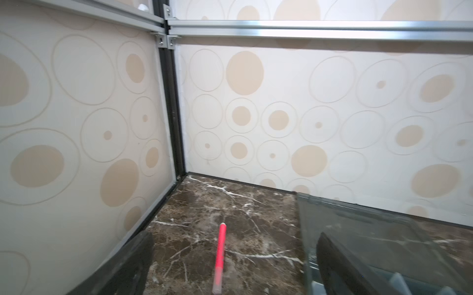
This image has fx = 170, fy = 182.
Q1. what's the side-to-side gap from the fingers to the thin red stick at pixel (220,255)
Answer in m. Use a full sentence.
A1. Seen from the wrist camera, the thin red stick at pixel (220,255) is offset from the fingertips by 0.027 m left.

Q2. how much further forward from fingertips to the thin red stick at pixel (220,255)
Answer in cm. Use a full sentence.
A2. Ignoring sideways offset, the thin red stick at pixel (220,255) is ahead of the fingertips along the gripper's axis by 15.1 cm.

